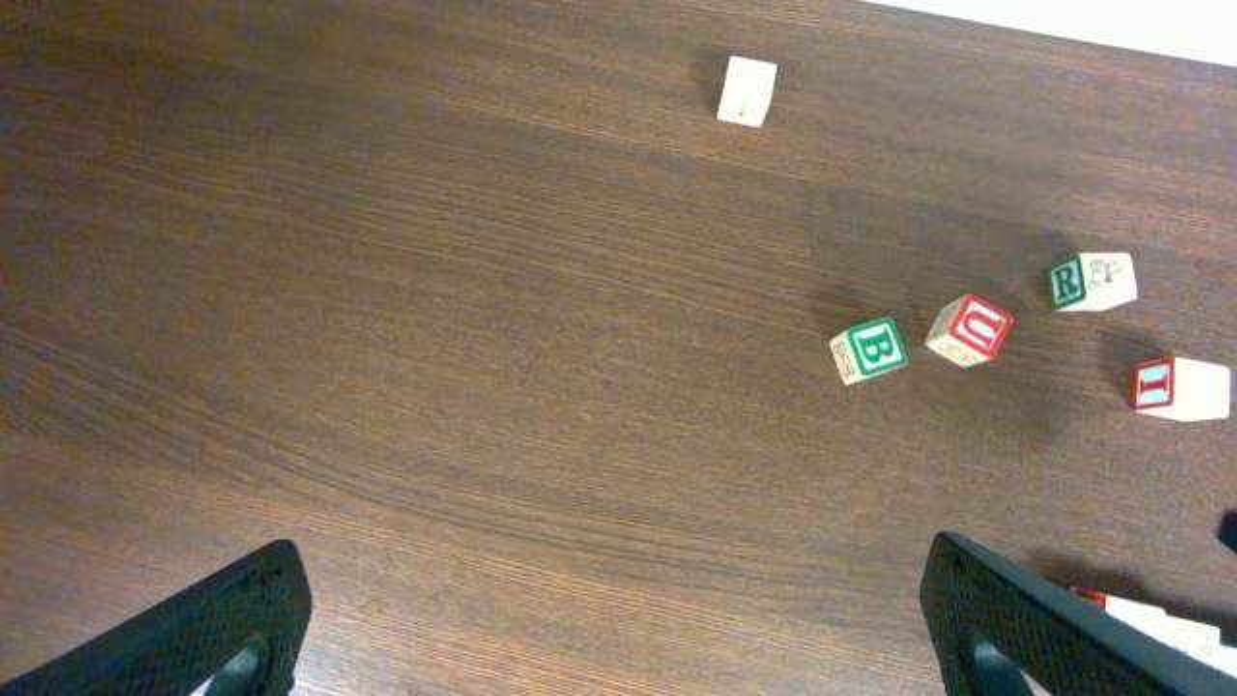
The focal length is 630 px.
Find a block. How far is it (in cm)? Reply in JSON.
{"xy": [969, 331], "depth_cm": 36.8}
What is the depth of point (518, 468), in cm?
38.5
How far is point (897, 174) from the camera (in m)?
0.424
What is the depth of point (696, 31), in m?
0.449
